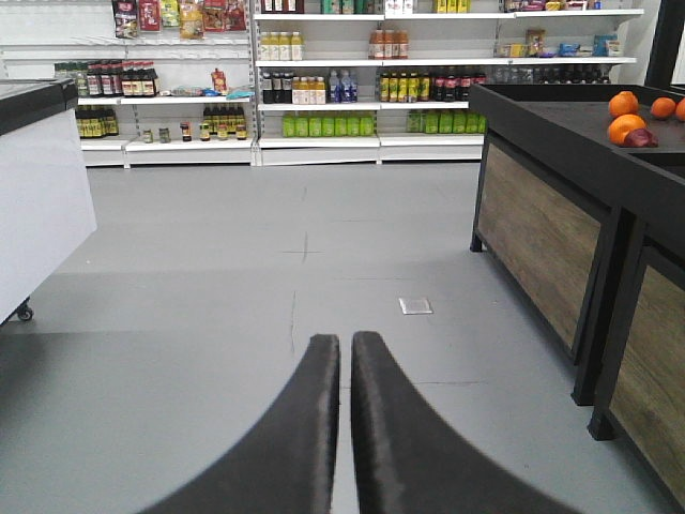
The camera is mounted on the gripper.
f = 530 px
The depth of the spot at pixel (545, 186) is 1.7 metres.
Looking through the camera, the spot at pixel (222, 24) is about 3.9 metres away.
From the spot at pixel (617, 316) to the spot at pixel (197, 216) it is 2.2 metres.
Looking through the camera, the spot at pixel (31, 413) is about 1.5 metres away.
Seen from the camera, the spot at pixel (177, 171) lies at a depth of 3.8 metres.
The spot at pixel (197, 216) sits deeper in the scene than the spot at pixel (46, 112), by 1.4 metres.
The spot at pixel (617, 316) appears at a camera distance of 1.2 metres.
